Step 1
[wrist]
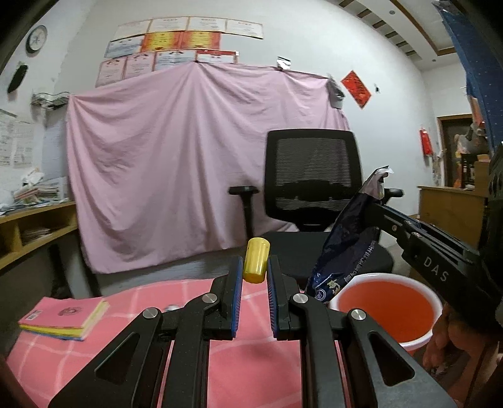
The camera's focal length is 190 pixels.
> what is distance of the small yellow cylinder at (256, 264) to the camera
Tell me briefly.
Depth: 11.5 centimeters.
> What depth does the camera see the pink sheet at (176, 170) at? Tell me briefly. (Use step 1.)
Roughly 96.2 centimeters.
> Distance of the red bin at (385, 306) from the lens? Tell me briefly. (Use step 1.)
Somewhere near 38.5 centimeters.
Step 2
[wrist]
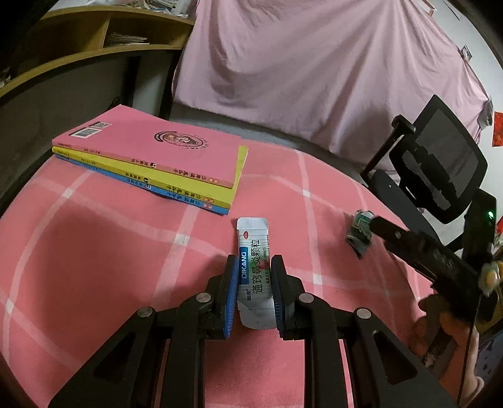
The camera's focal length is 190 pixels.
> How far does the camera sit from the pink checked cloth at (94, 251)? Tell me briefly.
Depth: 8.7 centimeters.
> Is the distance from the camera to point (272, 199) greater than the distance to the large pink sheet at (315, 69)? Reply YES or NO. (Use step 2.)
NO
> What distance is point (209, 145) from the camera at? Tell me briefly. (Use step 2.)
Roughly 20.0 centimeters.
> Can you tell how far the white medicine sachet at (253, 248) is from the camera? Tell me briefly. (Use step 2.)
The depth is 13.0 centimeters.
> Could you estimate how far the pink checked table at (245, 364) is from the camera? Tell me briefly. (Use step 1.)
Somewhere near 17.5 centimeters.
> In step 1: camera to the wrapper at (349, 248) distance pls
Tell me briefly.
Close to 16.3 centimeters.
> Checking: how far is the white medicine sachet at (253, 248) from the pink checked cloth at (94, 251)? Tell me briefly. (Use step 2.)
Close to 10.6 centimeters.
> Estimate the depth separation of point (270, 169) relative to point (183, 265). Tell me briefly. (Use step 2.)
Depth difference is 11.3 centimeters.
